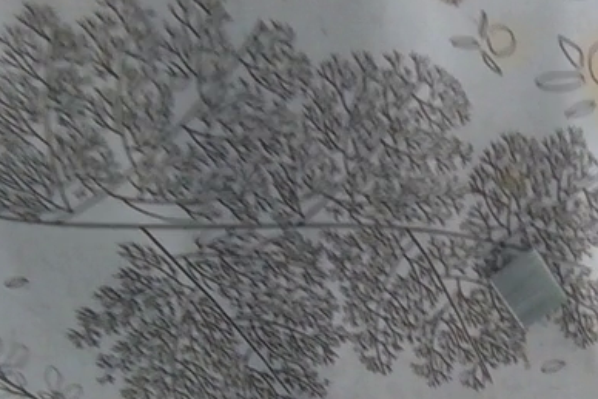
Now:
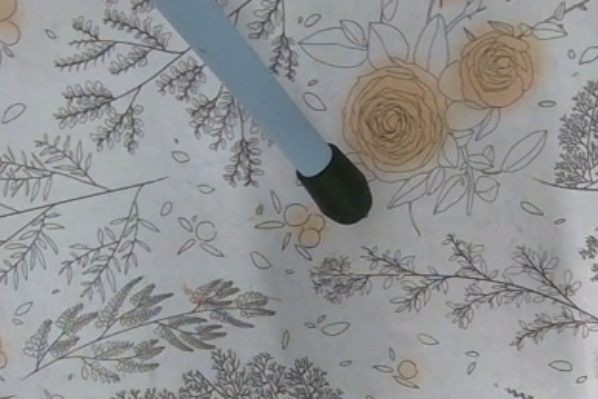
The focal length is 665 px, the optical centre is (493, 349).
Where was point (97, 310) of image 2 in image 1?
out of view
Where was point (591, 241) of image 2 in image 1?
[87, 316]
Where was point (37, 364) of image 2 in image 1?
out of view
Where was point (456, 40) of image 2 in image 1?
out of view
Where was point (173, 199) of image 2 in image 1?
out of view
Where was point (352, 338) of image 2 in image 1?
out of view
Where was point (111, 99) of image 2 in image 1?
out of view
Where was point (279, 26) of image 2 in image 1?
out of view
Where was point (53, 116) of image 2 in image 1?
out of view
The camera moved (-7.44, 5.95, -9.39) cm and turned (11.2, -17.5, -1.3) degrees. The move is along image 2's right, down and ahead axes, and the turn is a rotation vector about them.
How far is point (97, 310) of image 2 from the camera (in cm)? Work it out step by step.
In image 1: out of view, so can't triangulate
Estimated depth: about 26.4 cm
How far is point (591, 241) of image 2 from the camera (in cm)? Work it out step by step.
In image 1: (87, 316)
Lens distortion: small
Corrected for the turn = (87, 316) rotated by (-11.2, 17.5, 1.3) degrees = (326, 438)
Parallax in x = 326 - 591 = -265 px
Pixels from centre = 326 - 493 = -167 px
Depth = (focal length * move right - pixels from centre * move ahead) / parallax = (665 * (-7.44) - (-167) * (-9.39)) / (-265) = (-4947.6 - 1568.13) / (-265) = -6515.73 / (-265) = 24.6 cm
